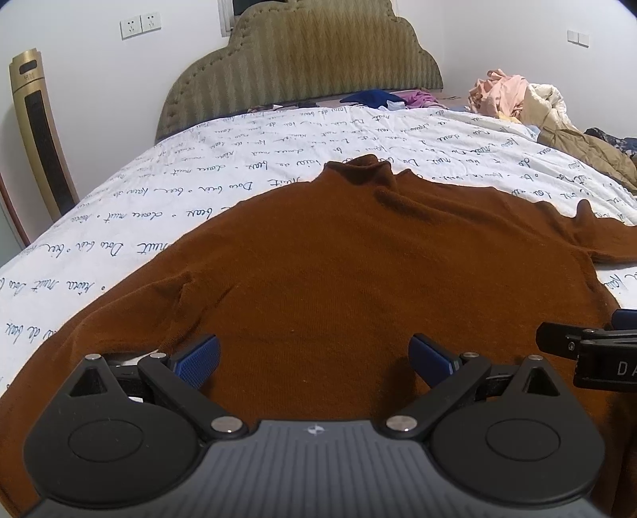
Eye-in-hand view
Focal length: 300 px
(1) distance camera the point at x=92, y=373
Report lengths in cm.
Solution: 7.4 centimeters
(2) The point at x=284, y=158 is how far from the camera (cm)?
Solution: 47.0 centimeters
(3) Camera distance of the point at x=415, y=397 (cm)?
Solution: 15.3 centimeters
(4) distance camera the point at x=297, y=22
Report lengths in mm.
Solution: 1103 millimeters
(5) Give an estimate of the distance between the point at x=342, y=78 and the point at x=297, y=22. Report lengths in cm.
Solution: 42.8 centimeters
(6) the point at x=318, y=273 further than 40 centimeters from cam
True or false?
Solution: false
